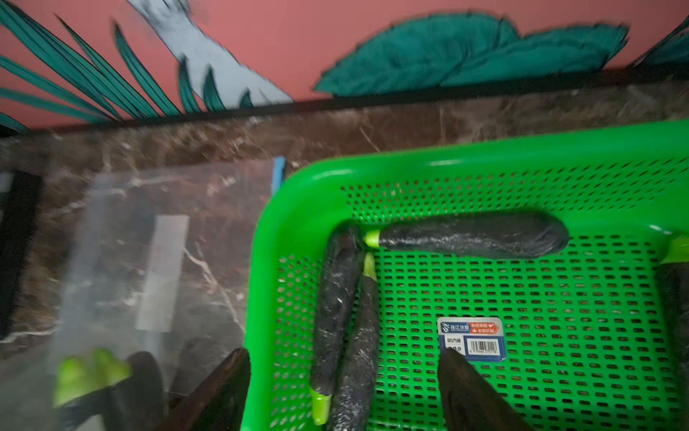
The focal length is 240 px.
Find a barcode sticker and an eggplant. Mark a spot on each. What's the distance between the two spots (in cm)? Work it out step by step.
Barcode sticker: pixel (474, 336), depth ≈ 22.2 cm
Eggplant: pixel (491, 235), depth ≈ 20.6 cm
Gap in the image plane ≈ 8.7 cm
Depth gap = 22.2 - 20.6 = 1.6 cm
Total distance = √(gap in the image plane² + depth gap²) = √(8.7² + 1.6²) = 8.8 cm
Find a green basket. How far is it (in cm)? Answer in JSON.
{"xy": [585, 373], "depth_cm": 19.9}
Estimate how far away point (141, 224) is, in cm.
34.0
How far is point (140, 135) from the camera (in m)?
0.377
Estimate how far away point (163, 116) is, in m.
0.384
